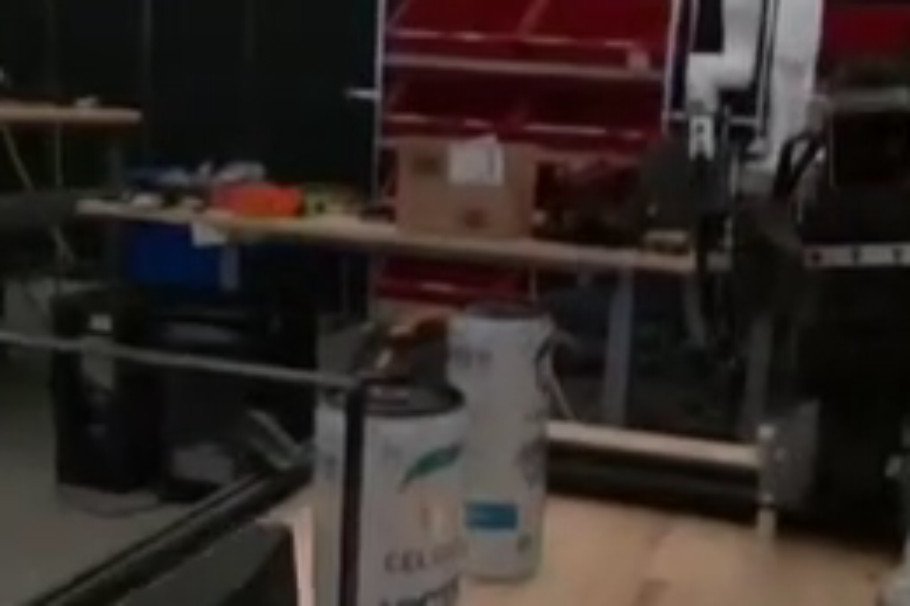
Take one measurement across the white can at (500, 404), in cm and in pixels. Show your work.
Physical size ~ 15.7 cm
Edges: (500, 306), (500, 579)
Size in the image = 579 - 306 = 273 px
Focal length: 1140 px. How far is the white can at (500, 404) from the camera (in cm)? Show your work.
Distance = focal length * physical size / size in the image = 1140 * 15.7 / 273 = 65.6 cm
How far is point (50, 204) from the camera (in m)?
3.937
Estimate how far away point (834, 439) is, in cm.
74.7
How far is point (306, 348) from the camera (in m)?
3.335
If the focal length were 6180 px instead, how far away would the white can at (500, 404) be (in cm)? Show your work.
Distance = focal length * physical size / size in the image = 6180 * 15.7 / 273 = 355.4 cm
